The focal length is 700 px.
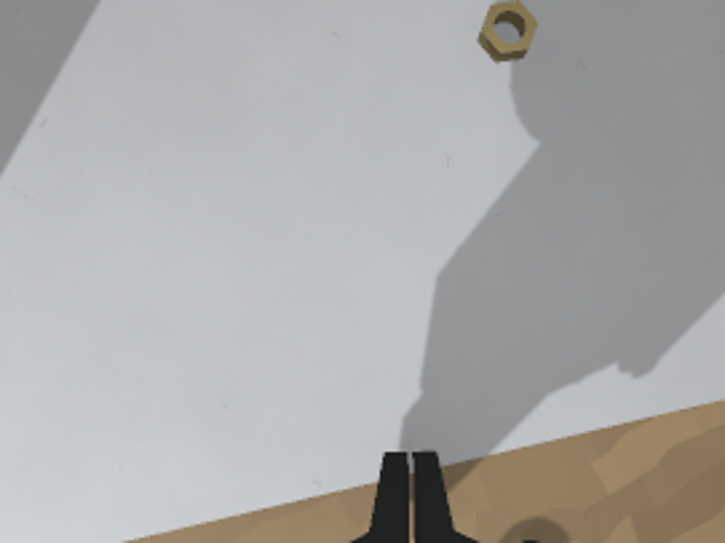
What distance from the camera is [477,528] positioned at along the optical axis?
0.561 ft

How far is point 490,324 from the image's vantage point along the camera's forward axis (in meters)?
0.17

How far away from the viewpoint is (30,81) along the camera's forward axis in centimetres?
17.9

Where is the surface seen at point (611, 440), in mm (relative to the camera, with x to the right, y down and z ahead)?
(63, 42, 173)

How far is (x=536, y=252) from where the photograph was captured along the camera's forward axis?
0.577 feet

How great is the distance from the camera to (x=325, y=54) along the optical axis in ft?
0.59

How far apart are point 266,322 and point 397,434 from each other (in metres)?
0.04

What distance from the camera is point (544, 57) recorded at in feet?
0.59

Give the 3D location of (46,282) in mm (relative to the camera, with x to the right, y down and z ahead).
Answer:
(-76, 3, 176)

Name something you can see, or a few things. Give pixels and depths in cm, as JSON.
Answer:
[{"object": "nut", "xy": [509, 17], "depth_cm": 17.7}]

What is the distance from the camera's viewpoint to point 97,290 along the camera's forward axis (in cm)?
17.6

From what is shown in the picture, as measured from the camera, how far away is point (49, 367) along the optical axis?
174 mm
